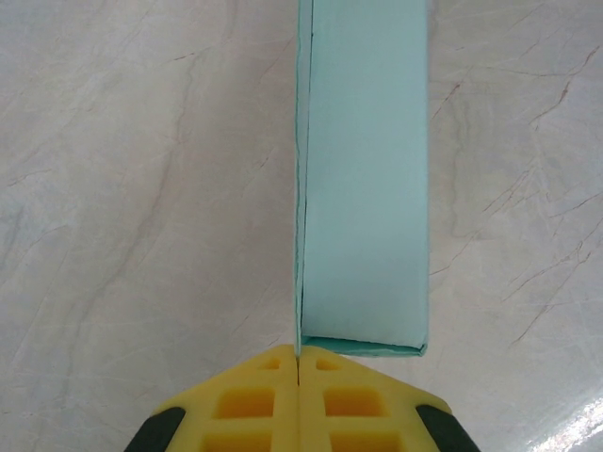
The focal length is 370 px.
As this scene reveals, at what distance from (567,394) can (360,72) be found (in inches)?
7.22

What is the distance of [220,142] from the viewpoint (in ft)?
0.856

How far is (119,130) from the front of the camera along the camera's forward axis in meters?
0.293

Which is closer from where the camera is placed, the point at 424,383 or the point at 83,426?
the point at 424,383

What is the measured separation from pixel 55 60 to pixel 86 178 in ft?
0.401

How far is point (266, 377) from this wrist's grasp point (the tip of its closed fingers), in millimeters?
20

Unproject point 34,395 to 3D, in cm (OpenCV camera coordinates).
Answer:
(-20.4, 13.2, 28.6)

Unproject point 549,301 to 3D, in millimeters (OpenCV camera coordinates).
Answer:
(130, 38, 187)

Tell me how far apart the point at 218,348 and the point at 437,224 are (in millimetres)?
158

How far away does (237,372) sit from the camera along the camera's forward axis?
76 millimetres

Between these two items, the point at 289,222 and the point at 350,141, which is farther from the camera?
the point at 289,222

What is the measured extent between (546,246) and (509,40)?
11.8cm

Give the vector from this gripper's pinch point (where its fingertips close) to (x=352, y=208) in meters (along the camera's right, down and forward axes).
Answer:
(0.018, -0.041, 0.027)

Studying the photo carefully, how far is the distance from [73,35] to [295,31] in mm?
211

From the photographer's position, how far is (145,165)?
0.280m

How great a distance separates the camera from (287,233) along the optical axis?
0.237 meters

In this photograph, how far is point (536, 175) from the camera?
19.6 centimetres

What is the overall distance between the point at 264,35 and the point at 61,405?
312mm

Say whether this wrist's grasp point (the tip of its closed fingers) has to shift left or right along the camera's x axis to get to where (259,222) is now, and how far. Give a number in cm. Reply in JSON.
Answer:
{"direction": "left", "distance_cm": 2.5}

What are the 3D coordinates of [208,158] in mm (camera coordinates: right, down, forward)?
(-62, -49, 263)

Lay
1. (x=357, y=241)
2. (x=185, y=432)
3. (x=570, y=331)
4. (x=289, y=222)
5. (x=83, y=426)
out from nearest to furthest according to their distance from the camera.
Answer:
(x=185, y=432) → (x=357, y=241) → (x=570, y=331) → (x=289, y=222) → (x=83, y=426)

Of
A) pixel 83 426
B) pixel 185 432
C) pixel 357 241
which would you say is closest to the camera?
pixel 185 432

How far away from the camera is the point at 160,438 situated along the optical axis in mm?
55

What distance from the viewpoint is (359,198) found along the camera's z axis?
12.0 centimetres

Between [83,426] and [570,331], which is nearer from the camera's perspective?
[570,331]

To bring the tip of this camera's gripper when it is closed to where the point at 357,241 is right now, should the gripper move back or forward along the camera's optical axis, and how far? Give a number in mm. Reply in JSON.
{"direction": "forward", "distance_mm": 25}

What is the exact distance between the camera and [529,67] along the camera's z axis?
0.204 metres
